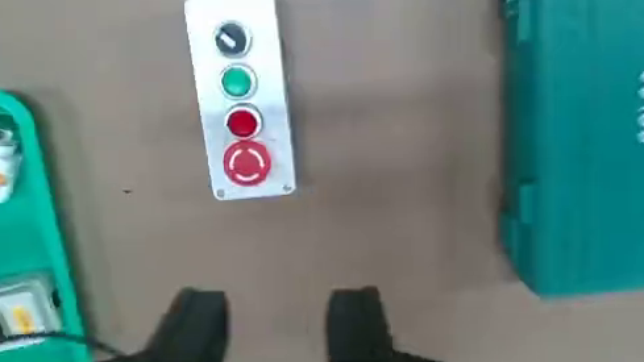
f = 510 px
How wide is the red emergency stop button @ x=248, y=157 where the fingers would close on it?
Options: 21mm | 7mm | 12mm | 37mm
37mm
